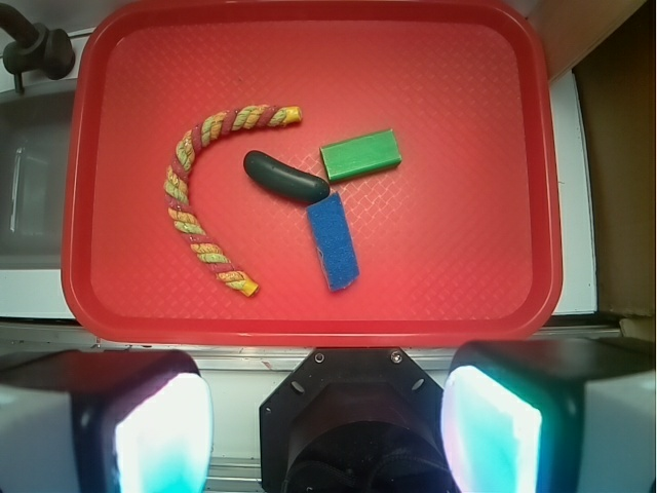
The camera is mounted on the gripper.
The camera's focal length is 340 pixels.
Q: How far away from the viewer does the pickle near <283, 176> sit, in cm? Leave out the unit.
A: 26.0
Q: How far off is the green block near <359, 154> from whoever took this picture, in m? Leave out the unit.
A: 0.268
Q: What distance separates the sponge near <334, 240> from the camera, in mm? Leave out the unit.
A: 259
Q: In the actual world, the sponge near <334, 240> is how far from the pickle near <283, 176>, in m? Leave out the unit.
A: 0.063
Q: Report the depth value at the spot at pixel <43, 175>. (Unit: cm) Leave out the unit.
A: 29.4
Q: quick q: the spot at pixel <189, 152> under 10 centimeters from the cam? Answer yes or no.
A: no
